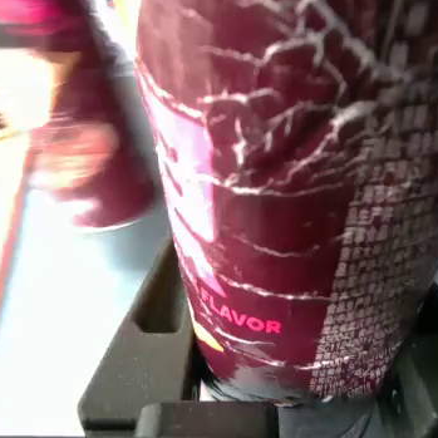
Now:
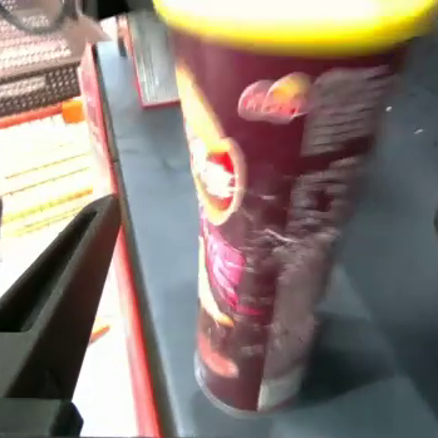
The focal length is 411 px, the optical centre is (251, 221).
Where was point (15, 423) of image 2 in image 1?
on the gripper
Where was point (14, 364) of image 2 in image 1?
on the gripper
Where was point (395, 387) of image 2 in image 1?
out of view
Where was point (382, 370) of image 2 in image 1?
out of view
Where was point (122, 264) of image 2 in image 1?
out of view
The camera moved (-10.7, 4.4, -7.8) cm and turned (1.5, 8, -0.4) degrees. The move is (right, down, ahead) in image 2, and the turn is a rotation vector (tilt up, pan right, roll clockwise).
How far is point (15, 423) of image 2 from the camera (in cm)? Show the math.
Match in image 1: it moves with the camera, so can't triangulate
Depth by eye ≈ 5.9 cm
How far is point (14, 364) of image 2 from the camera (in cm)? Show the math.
Match in image 1: it moves with the camera, so can't triangulate
Depth by eye ≈ 6.8 cm
